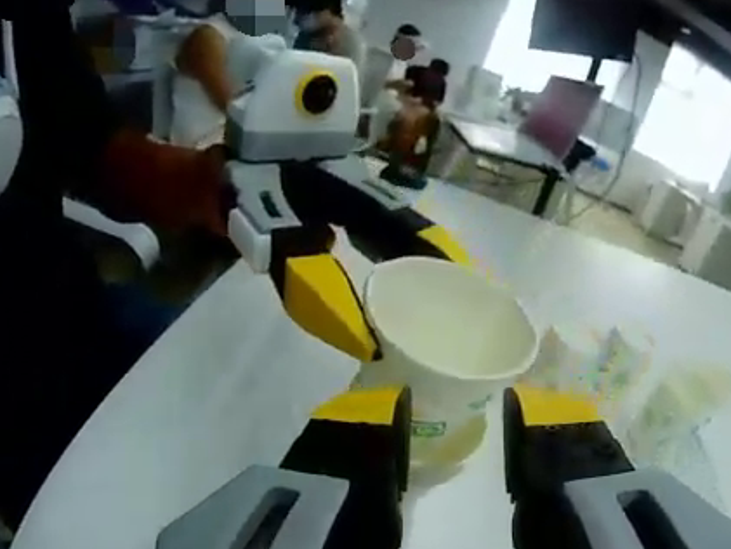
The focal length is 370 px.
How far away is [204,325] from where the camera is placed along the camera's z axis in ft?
1.033

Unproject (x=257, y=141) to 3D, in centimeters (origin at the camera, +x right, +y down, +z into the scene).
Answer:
(-6.3, -7.0, 19.0)

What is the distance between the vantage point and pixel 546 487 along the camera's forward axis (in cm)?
6.0

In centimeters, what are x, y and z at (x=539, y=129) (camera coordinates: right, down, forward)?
(50.1, -42.4, 93.3)

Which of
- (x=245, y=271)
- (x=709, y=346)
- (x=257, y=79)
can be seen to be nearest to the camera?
(x=257, y=79)

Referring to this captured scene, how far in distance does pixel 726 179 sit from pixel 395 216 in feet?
20.058

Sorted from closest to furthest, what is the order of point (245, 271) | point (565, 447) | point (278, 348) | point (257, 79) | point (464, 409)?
point (565, 447) → point (464, 409) → point (257, 79) → point (278, 348) → point (245, 271)

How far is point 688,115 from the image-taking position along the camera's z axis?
3.225m

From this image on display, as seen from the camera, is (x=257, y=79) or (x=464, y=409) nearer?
(x=464, y=409)

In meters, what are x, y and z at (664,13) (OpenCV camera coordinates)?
(3.376, -3.062, 2.411)

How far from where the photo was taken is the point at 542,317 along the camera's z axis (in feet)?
1.461

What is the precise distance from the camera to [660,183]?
3.445m

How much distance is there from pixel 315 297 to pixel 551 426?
0.307ft

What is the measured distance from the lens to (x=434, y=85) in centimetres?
262.3

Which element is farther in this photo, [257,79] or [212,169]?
[212,169]

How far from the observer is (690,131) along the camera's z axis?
330.3 cm

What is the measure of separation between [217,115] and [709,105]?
5818 mm

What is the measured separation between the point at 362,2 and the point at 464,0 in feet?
6.096

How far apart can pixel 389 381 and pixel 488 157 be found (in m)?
0.757

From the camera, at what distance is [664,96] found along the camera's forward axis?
10.735 feet

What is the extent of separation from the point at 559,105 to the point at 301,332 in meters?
0.945

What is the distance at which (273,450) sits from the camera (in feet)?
0.786

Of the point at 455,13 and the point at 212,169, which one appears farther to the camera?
the point at 455,13
